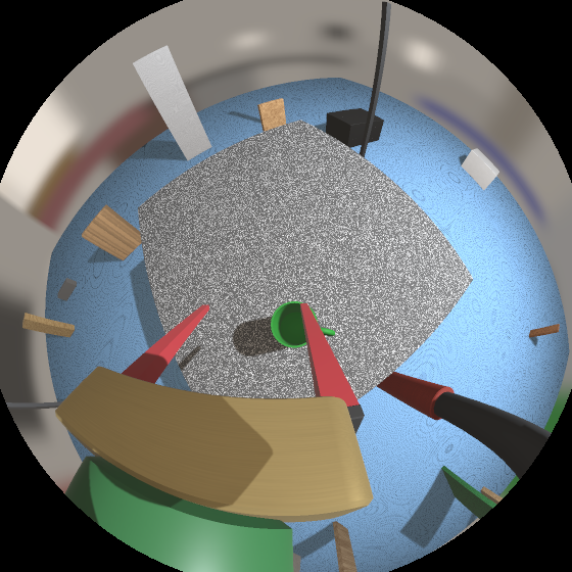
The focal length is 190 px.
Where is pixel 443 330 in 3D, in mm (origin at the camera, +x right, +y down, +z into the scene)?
(1151, 324, 1015)

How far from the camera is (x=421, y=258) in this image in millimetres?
410

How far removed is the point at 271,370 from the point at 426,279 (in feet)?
1.443

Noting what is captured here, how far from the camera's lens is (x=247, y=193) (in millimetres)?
513

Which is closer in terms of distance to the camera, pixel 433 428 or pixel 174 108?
pixel 433 428

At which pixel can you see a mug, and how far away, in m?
(291,325), 0.393 m

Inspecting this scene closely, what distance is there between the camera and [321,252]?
437mm

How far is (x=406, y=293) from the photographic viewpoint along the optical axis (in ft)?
1.281

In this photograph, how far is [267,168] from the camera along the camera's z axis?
1.773 feet

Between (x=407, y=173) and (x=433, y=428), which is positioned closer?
(x=433, y=428)

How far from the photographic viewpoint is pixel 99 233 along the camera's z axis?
1.026 metres

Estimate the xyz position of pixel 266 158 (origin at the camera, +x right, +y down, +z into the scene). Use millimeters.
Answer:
(-70, -446, 557)

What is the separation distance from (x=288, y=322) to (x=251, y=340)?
9.0 centimetres

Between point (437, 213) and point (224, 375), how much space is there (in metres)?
1.998

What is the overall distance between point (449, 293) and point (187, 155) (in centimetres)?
266.2

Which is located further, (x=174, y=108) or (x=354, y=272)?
(x=174, y=108)

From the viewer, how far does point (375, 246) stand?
1.410 feet

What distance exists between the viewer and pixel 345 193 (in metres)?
0.483
